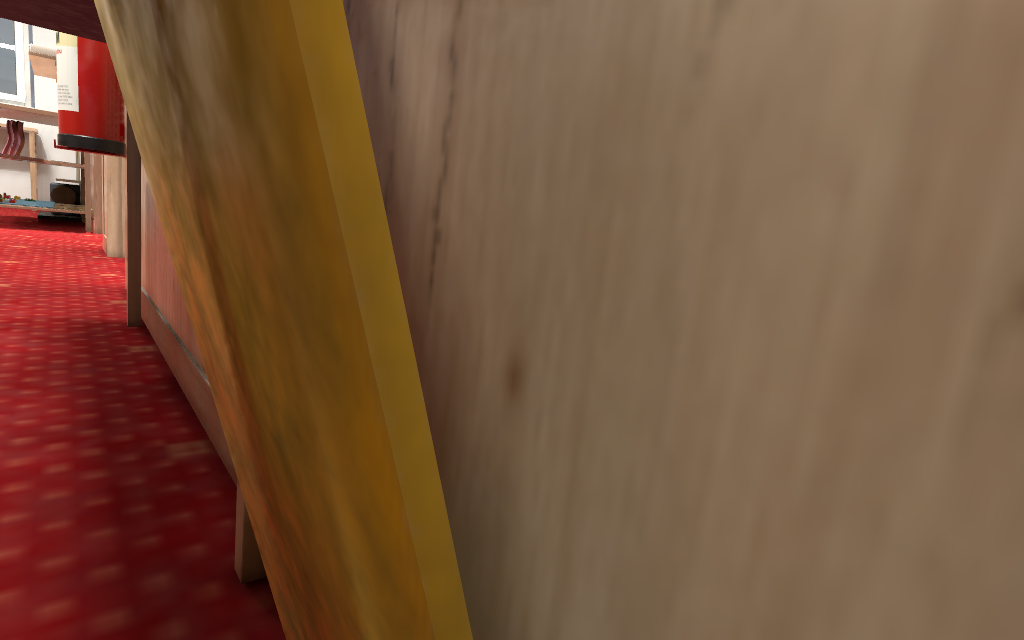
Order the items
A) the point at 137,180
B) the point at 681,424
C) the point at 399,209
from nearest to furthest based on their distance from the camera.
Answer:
the point at 681,424
the point at 399,209
the point at 137,180

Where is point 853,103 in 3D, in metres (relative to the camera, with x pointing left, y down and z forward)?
(-0.100, -0.063, 0.159)

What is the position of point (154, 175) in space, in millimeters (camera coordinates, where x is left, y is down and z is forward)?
(158, -64, 240)

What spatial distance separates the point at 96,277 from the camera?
7.003 ft

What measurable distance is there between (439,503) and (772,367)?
0.411 feet

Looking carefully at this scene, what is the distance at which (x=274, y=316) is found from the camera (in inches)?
5.43

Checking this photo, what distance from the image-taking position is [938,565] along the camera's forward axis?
0.479 feet

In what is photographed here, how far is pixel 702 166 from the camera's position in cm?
19.7

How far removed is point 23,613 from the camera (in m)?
0.480

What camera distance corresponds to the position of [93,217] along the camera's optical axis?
3.971m

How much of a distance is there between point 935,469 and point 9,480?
0.929 m

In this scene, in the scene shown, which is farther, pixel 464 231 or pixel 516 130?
pixel 464 231

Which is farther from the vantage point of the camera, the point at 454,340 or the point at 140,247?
the point at 140,247

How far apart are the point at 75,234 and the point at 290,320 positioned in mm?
4509

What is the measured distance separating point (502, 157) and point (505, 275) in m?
0.062

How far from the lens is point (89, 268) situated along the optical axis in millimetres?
2325

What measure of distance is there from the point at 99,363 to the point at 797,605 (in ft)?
4.495

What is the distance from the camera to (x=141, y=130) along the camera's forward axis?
23.2cm

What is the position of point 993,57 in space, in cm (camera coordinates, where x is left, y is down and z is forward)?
(-12.0, -6.5, 13.5)

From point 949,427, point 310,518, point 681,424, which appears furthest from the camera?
point 681,424

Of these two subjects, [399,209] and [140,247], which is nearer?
[399,209]

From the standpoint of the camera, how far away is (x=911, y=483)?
150mm

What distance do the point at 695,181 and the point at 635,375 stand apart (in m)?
0.079
